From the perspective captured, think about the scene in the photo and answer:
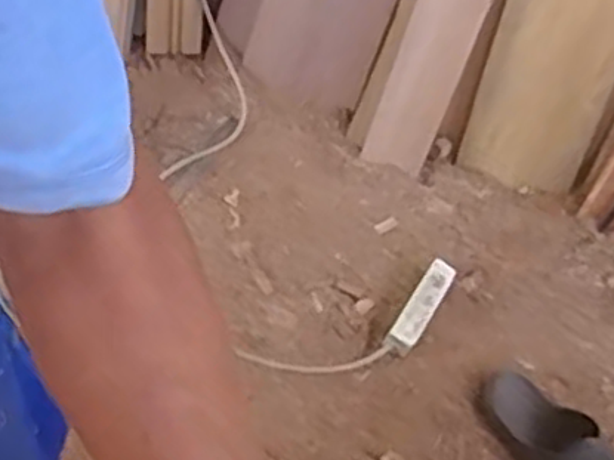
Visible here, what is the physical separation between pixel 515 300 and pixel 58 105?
4.130 ft

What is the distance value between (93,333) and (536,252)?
126.5 centimetres

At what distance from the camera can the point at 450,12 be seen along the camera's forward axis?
1440 mm

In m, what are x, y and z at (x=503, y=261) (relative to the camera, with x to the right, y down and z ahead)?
(0.315, 0.047, 1.518)

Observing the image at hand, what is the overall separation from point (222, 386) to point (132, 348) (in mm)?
39

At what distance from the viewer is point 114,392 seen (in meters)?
0.353

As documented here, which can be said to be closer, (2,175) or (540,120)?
(2,175)

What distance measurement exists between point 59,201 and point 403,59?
1.218 metres

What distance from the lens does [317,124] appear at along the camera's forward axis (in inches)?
62.89

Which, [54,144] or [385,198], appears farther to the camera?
[385,198]

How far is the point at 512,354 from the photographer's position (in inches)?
56.90

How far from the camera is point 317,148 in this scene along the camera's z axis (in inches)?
61.87

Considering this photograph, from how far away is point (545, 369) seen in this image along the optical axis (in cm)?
145.3

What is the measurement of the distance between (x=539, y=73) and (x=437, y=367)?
52.1 cm

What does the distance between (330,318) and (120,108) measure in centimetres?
106.8

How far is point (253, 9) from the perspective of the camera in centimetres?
159.8

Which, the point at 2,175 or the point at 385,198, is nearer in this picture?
the point at 2,175

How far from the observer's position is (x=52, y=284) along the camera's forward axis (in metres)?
0.369

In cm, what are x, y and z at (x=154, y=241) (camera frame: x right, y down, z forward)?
(-6.4, 0.5, 37.2)

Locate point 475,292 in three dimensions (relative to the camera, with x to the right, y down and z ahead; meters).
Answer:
(0.263, 0.096, 1.483)

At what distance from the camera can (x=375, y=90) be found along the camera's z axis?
5.104 feet
